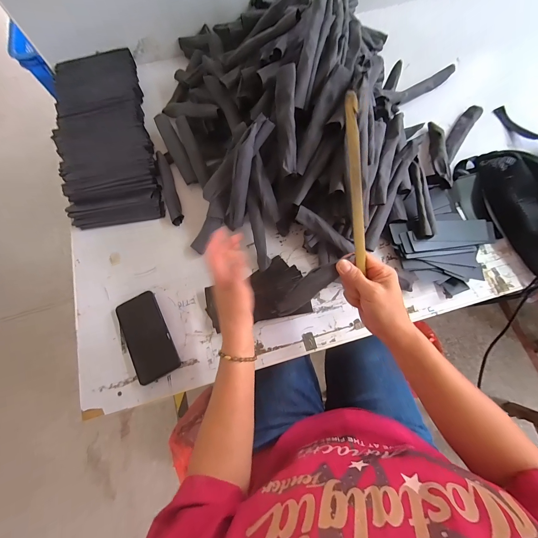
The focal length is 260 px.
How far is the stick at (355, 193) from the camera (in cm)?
32.4
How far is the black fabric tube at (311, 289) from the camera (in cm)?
38.6
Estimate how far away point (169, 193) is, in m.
0.576
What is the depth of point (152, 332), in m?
0.489
